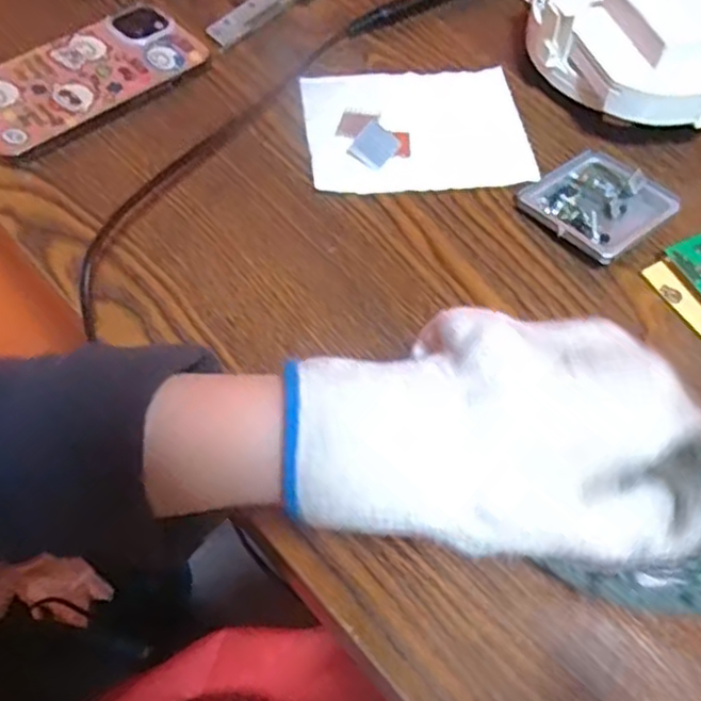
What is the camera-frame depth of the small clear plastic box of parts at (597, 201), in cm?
41.7
